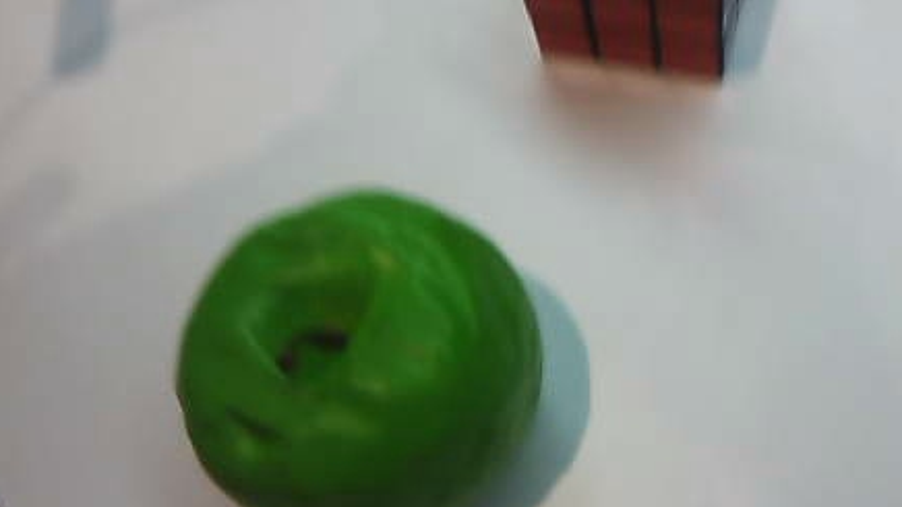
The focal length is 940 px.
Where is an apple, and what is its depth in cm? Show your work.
Pixel: (358, 367)
Edge pixels: (203, 290), (516, 447)
Size in pixels = √((516 − 203)² + (447 − 290)²) = 350 px
Physical size ≈ 7.6 cm
Depth = focal length × physical size ÷ size in pixels = 940 × 7.6 ÷ 350 = 20.4 cm
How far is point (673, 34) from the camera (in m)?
0.261
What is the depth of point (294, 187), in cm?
28.8
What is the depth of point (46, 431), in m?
0.269
